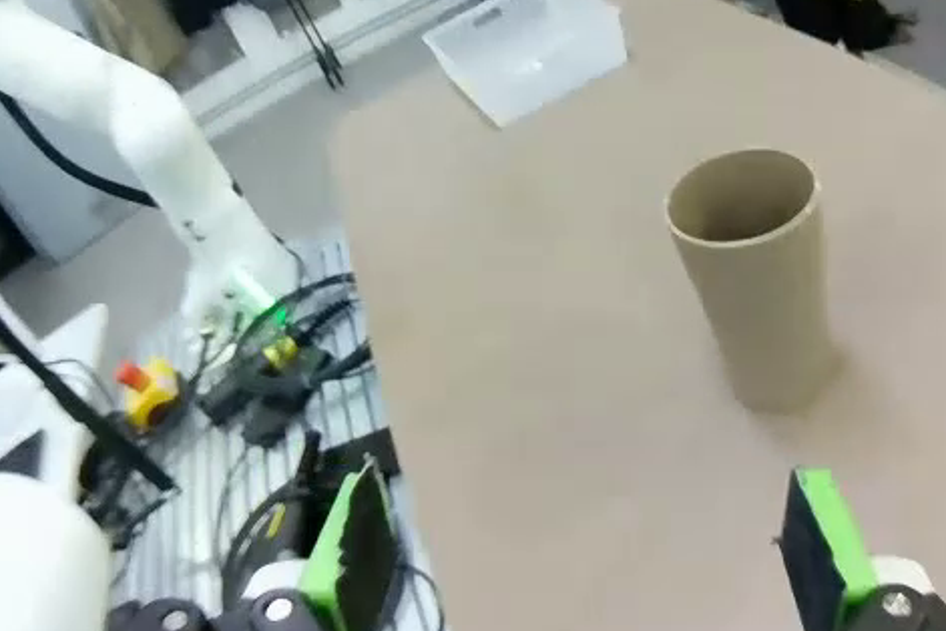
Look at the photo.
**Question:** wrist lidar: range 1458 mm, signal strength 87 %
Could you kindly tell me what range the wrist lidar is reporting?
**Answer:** The wrist lidar is reporting a range of 1458 mm.

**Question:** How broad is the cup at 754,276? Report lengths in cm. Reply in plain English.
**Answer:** roughly 7.3 centimeters

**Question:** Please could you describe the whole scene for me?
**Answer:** A tan, cup-like container stands on a beige tabletop, with a translucent white bin near the far edge. The two green and black fingers of a gripper reach in from the bottom of the view. To the left are a white robot arm, a tangle of dark cables and a yellow device with a red button on a ribbed metal surface.

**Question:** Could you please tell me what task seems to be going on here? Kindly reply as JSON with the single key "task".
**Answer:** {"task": "An open gripper seems to be approaching a cup on a table, possibly to pick it up"}

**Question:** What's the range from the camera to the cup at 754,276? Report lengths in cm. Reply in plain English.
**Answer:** Roughly 36.8 centimeters.

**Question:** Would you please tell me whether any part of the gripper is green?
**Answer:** Yes, the gripper's fingers are partly bright green.

